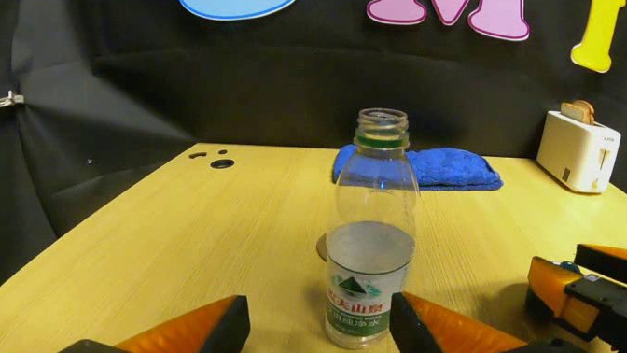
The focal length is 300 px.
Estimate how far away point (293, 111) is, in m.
0.66
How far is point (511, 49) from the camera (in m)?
0.52
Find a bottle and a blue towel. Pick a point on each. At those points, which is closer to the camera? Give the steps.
Bottle: pixel (370, 232), depth ~ 17.1 cm
Blue towel: pixel (450, 169), depth ~ 56.0 cm
Compare the depths: 17.1 < 56.0
Answer: bottle
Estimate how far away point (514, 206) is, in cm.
45.8
